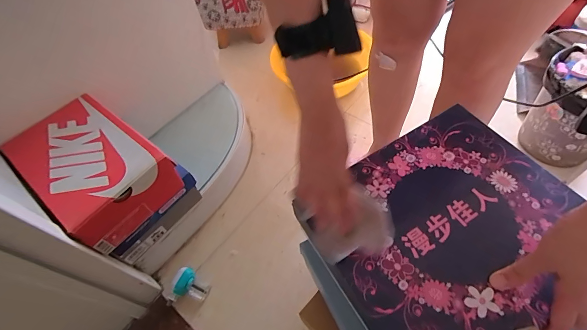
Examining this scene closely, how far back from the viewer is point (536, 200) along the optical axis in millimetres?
380

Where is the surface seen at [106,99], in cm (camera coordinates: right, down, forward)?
(-46.1, -16.2, 78.5)

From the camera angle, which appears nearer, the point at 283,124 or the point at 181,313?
the point at 181,313

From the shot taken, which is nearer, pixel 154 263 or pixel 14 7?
pixel 14 7

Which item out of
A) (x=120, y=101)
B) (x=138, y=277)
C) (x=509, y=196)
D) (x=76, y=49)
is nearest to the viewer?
(x=509, y=196)

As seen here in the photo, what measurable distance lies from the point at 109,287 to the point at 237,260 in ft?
0.947

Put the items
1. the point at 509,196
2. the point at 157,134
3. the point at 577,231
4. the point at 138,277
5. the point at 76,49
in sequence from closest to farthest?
the point at 577,231
the point at 509,196
the point at 76,49
the point at 138,277
the point at 157,134

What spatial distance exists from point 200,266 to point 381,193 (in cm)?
60.4

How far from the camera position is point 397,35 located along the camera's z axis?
558 millimetres

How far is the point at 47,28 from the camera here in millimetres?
542

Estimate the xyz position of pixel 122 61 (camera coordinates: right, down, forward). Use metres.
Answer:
(-0.422, -0.257, 0.783)

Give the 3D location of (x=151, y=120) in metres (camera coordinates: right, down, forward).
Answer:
(-0.422, -0.134, 0.942)

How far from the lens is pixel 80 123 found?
710 millimetres

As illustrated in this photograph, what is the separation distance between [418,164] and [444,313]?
18.7cm

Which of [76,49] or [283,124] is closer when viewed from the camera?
[76,49]

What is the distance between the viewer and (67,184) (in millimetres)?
604

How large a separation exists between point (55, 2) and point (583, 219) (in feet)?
2.593

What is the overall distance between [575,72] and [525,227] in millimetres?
632

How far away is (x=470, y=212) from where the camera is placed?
0.383 m

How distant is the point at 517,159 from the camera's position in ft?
1.355

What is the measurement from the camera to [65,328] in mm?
649

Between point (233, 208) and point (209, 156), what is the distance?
0.233m

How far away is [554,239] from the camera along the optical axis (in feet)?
0.995
